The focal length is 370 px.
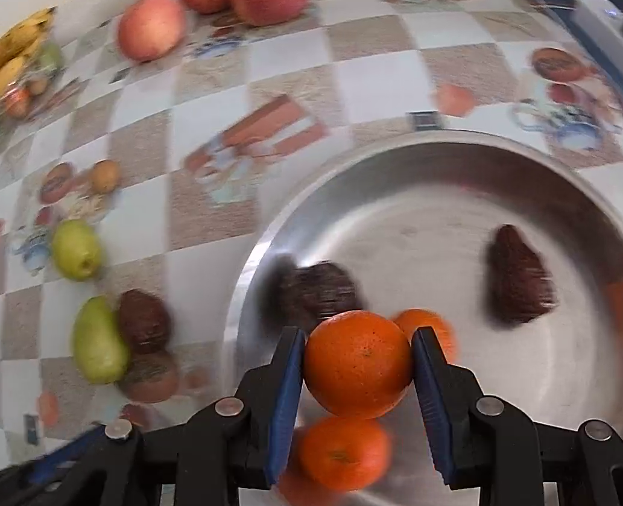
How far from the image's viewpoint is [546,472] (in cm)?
5.9

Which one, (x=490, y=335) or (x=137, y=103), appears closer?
(x=490, y=335)

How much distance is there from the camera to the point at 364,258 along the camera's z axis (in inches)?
7.90

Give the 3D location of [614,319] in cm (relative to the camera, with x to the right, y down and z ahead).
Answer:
(16.4, 3.8, 15.0)

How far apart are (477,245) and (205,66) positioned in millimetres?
255

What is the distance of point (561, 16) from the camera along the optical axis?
0.812ft

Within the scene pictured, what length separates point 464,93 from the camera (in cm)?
22.2

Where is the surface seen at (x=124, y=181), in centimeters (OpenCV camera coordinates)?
(-14.4, -5.2, 25.4)

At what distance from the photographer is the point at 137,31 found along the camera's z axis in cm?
26.8

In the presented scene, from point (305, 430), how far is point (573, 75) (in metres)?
0.306

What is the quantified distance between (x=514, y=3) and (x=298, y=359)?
0.372m

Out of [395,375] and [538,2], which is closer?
[395,375]

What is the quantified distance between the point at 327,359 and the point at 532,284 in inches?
4.28

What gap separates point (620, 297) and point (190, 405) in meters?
0.247

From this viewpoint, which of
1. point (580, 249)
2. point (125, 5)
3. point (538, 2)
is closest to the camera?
point (580, 249)

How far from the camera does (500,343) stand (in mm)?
172

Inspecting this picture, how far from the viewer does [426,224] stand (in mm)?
200

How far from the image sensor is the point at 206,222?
22.8cm

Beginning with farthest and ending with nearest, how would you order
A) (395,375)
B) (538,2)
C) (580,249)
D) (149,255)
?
(538,2) → (149,255) → (580,249) → (395,375)

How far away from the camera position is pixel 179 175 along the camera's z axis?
0.244m

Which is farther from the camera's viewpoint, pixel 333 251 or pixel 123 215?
pixel 123 215

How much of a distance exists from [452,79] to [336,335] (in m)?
0.209

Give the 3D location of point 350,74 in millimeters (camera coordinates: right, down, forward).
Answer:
(25, -127, 241)
